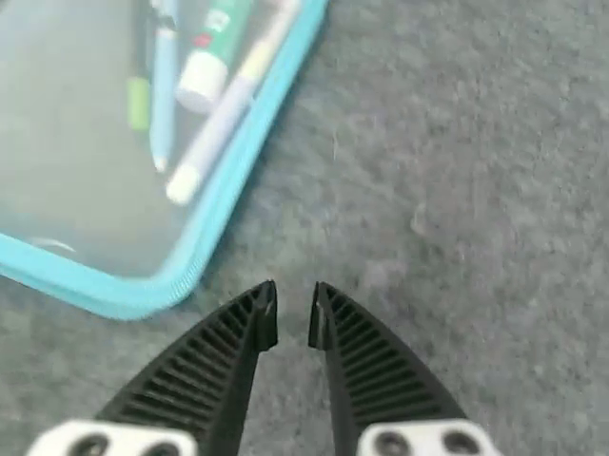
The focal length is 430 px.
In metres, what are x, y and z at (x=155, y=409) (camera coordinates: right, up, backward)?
(-0.029, -0.034, -0.080)

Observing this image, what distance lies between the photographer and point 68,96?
0.201m

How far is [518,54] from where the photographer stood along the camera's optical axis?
278 millimetres

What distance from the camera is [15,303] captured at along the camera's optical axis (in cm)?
17.2

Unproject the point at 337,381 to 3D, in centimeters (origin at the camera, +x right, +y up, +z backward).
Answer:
(0.5, -3.3, -9.1)

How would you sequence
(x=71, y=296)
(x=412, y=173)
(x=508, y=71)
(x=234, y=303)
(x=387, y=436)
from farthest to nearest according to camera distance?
(x=508, y=71) → (x=412, y=173) → (x=71, y=296) → (x=234, y=303) → (x=387, y=436)

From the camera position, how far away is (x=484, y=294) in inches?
8.72

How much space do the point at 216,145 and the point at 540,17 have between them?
241mm

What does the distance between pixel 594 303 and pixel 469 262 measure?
0.251ft

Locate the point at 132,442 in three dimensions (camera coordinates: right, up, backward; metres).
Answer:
(-0.029, -0.034, -0.069)

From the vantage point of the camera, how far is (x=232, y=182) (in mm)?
198

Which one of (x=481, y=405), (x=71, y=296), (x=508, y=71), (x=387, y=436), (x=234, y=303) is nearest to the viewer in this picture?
(x=387, y=436)

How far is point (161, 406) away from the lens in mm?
82

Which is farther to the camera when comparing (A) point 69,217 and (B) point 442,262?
(B) point 442,262

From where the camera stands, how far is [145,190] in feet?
0.646

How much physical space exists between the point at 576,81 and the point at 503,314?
0.171 meters

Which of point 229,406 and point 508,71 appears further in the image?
point 508,71

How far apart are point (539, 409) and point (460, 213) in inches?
4.12

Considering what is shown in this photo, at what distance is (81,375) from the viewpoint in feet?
0.556

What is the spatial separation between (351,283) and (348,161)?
0.066 meters

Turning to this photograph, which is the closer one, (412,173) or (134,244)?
(134,244)

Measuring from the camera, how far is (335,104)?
23.7 centimetres
